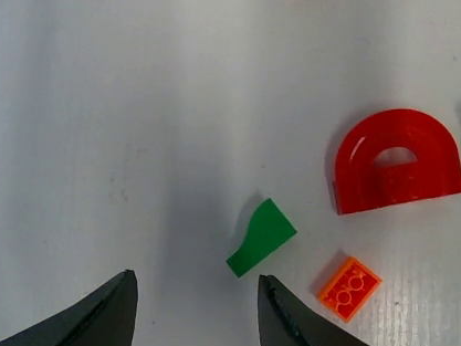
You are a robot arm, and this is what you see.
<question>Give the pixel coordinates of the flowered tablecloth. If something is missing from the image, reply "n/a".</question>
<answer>n/a</answer>
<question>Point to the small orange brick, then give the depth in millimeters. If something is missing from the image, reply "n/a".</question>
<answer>(348, 287), 186 mm</answer>
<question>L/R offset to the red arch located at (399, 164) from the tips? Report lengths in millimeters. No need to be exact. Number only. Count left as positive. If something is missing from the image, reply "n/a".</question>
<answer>-84</answer>
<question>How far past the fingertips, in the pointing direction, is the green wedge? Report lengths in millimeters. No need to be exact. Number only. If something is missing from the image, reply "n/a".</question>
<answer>34</answer>
